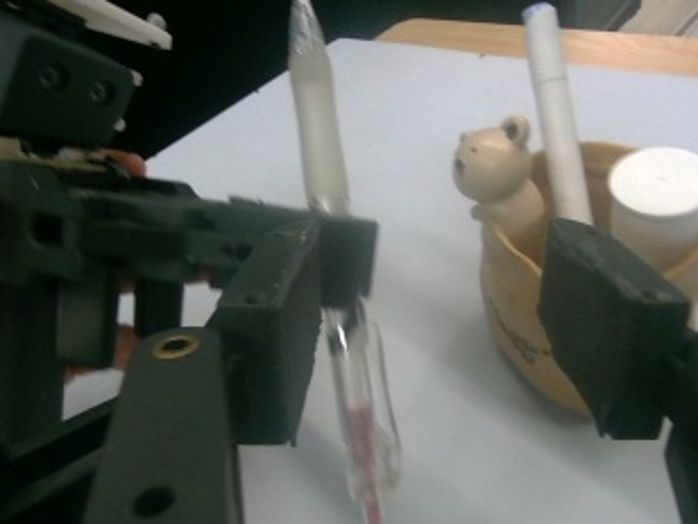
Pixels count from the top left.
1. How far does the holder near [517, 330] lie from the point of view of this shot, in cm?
17.3
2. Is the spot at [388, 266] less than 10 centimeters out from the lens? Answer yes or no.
No
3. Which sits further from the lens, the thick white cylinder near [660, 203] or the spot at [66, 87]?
spot at [66, 87]
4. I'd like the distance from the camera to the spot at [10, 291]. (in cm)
15.1
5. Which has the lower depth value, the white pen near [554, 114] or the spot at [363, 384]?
spot at [363, 384]
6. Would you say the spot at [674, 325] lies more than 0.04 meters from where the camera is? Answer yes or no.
Yes
